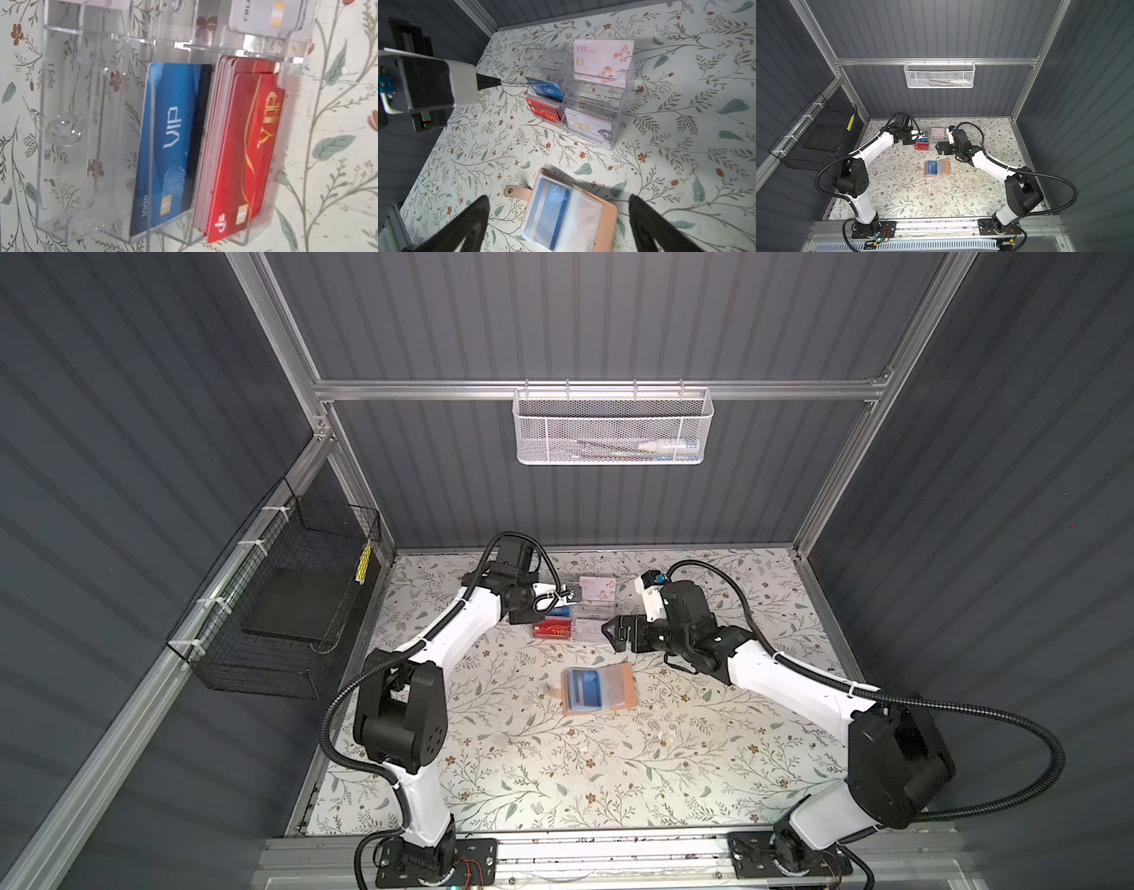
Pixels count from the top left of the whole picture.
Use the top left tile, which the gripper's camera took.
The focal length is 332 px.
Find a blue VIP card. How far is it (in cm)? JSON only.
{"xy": [171, 138], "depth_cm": 17.7}
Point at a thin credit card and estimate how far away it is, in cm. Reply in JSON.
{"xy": [148, 179], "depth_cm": 17.0}
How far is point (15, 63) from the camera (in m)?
0.327
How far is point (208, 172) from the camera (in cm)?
16.6
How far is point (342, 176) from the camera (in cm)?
18.5
